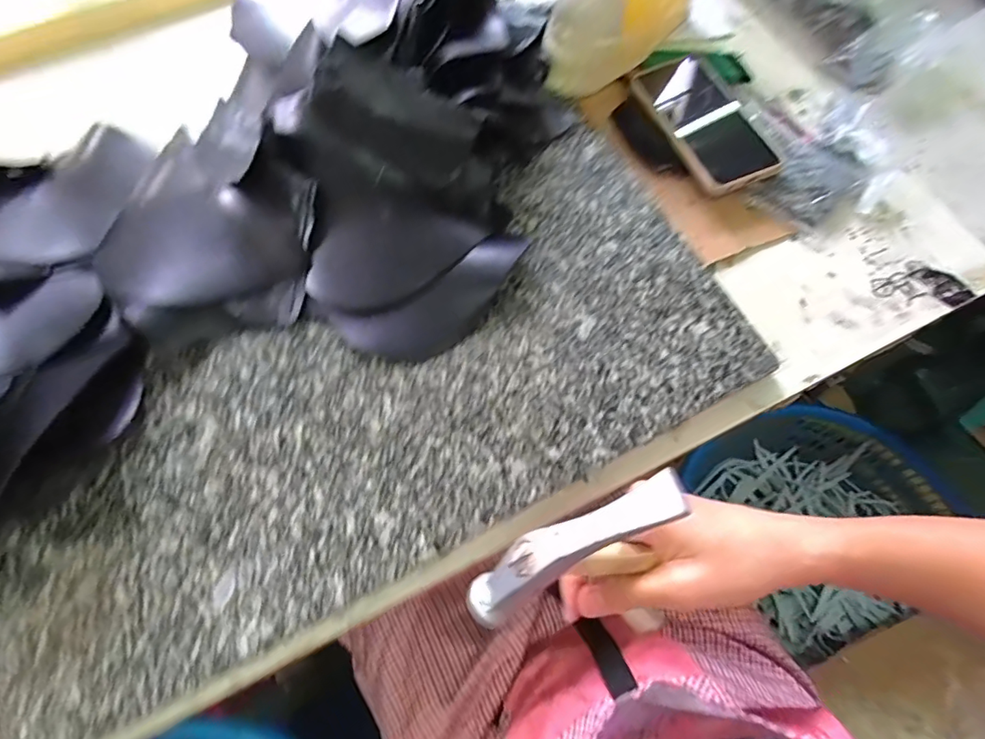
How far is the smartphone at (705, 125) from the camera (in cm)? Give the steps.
Edges: (660, 65), (749, 184)
Physical size parallel to the image plane: about 14.4 cm
Apparent size = sqrt((749 - 660)^2 + (184 - 65)^2) = 149 px
Focal length: about 500 px
Depth = focal length * physical size / apparent size = 500 * 14.4 / 149 = 48.3 cm
